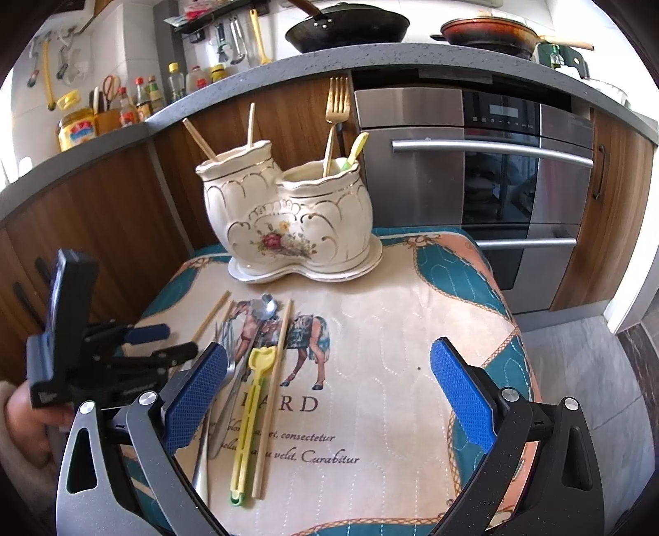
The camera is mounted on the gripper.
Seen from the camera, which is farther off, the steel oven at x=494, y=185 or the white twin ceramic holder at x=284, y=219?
The steel oven is farther.

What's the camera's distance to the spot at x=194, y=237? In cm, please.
Approximately 59 cm.

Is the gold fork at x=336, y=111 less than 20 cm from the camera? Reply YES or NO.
NO.

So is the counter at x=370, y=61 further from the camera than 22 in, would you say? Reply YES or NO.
NO.

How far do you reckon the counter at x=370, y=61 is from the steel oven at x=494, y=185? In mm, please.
I get 340 mm.

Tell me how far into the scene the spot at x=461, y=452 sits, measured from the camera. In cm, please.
Roughly 11 cm from the viewpoint.

